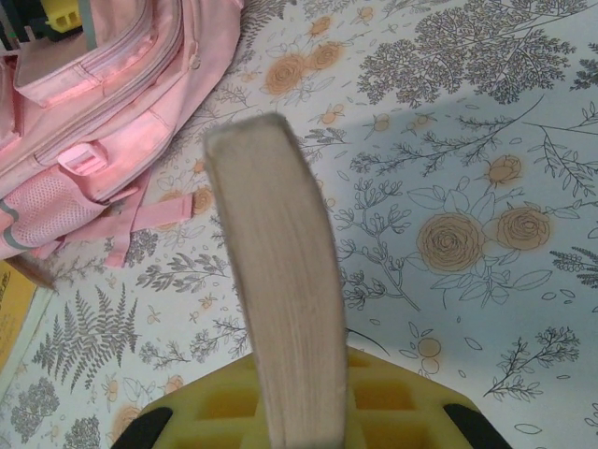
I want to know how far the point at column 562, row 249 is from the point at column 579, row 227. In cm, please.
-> 1.5 centimetres.
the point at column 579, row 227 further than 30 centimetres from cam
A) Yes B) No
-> B)
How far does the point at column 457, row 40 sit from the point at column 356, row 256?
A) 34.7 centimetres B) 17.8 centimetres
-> B)
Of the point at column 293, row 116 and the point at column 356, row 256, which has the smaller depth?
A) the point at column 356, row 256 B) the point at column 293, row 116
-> A)
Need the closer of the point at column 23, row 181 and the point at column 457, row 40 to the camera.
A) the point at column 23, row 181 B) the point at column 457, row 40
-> B)
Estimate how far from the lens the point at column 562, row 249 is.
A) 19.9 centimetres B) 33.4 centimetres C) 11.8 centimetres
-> A)
